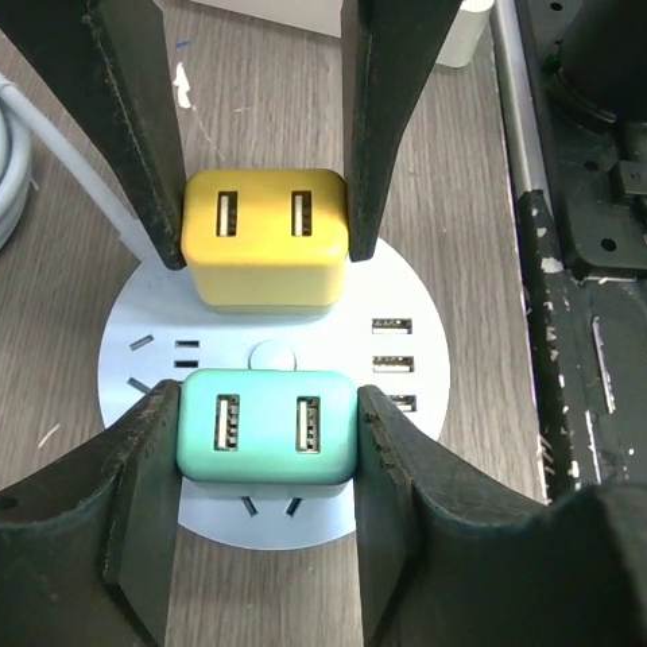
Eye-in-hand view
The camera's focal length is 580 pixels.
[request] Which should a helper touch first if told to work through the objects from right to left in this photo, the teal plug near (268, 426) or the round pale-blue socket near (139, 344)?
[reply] the teal plug
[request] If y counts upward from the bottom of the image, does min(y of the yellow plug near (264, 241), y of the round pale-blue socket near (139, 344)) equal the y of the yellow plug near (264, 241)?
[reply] no
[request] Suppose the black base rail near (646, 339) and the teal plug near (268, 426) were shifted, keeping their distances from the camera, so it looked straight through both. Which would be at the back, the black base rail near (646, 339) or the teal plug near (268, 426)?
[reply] the black base rail
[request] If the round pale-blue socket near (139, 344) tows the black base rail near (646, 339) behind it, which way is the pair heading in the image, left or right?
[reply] left
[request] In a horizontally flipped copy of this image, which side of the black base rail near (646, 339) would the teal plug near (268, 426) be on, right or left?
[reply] right
